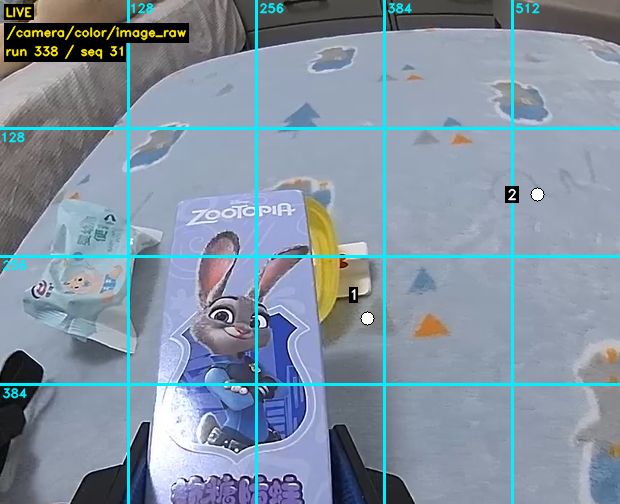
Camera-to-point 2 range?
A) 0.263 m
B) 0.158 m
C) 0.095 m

A)

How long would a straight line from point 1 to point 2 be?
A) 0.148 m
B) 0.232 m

A)

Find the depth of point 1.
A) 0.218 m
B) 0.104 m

A)

